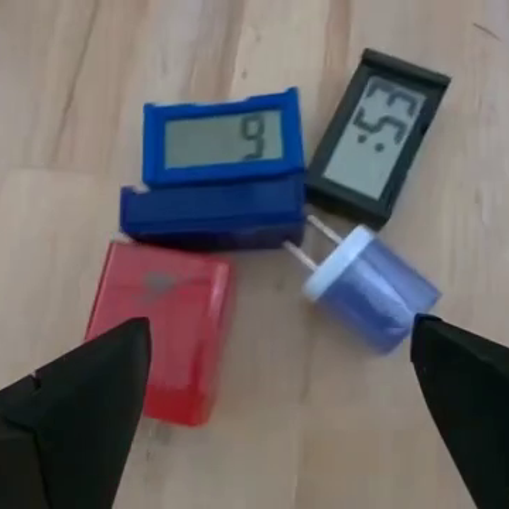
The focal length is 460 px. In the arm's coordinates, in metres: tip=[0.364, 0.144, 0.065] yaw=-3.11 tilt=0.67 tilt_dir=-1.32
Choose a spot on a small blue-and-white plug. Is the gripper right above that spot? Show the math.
Small blue-and-white plug: pixel (373, 289)
Where the gripper would land: (292, 356)
Offset right in the image ~ 0.028 m
Offset up in the image ~ 0.017 m
Image right, in the arm's axes = (cos(yaw), sin(yaw)) = (cos(-3.11), sin(-3.11)) = (-1.000, -0.032)
Image up, in the arm's axes = (-sin(yaw), cos(yaw)) = (0.032, -1.000)
Move = offset right * image right + offset up * image up = 0.028 * (-1.000, -0.032) + 0.017 * (0.032, -1.000) = (-0.027, -0.018) m
Target = tip + move = (0.364, 0.144) + (-0.027, -0.018) = (0.337, 0.126) m
Length of the move = sqrt((-0.027)**2 + (-0.018)**2) = 0.032 m
Lined up (within 0.02 m)? 0.032 >= 0.02, so no
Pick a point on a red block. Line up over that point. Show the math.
Red block: pixel (166, 351)
Where the gripper would land: (292, 356)
Offset right in the image ~ -0.039 m
Offset up in the image ~ -0.001 m
Image right, in the arm's axes = (cos(yaw), sin(yaw)) = (cos(-3.11), sin(-3.11)) = (-1.000, -0.032)
Image up, in the arm's axes = (-sin(yaw), cos(yaw)) = (0.032, -1.000)
Move = offset right * image right + offset up * image up = -0.039 * (-1.000, -0.032) + (-0.001) * (0.032, -1.000) = (0.039, 0.002) m
Target = tip + move = (0.364, 0.144) + (0.039, 0.002) = (0.403, 0.146) m
Length of the move = sqrt(0.039**2 + 0.002**2) = 0.039 m
Lined up before moving (within 0.02 m)? 0.039 >= 0.02, so no
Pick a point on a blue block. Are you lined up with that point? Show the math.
Blue block: pixel (212, 212)
Where the gripper would land: (292, 356)
Offset right in the image ~ -0.023 m
Offset up in the image ~ 0.044 m
Image right, in the arm's axes = (cos(yaw), sin(yaw)) = (cos(-3.11), sin(-3.11)) = (-1.000, -0.032)
Image up, in the arm's axes = (-sin(yaw), cos(yaw)) = (0.032, -1.000)
Move = offset right * image right + offset up * image up = -0.023 * (-1.000, -0.032) + 0.044 * (0.032, -1.000) = (0.024, -0.043) m
Target = tip + move = (0.364, 0.144) + (0.024, -0.043) = (0.388, 0.101) m
Length of the move = sqrt(0.024**2 + (-0.043)**2) = 0.049 m
Lined up (within 0.02 m)? 0.049 >= 0.02, so no
